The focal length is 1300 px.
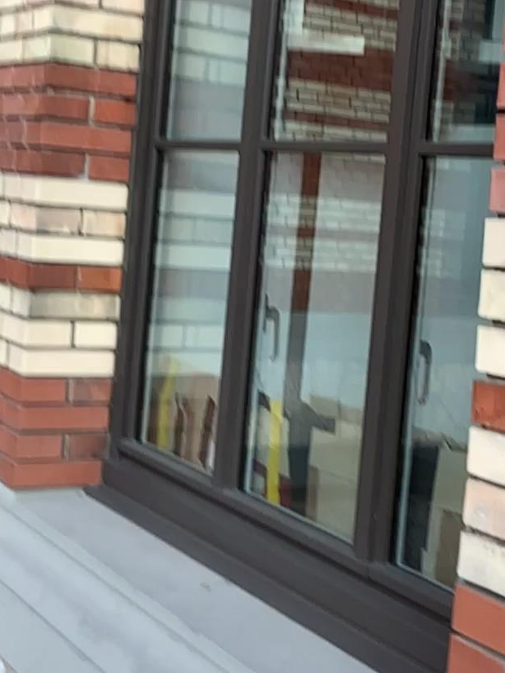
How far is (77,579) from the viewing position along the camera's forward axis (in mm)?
2754

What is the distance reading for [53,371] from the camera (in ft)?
10.9

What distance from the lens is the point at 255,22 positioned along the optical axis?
2.78 m

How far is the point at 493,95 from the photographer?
1709mm

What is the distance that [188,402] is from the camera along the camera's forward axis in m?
3.30

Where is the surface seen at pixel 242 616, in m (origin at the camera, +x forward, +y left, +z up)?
(2.53, 0.02, -0.53)

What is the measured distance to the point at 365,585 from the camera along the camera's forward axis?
2437mm

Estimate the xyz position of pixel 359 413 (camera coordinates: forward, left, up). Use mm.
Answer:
(2542, -209, -151)

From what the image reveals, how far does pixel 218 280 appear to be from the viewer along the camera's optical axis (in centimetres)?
331

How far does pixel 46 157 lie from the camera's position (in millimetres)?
3289

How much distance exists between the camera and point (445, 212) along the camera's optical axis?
7.42 ft
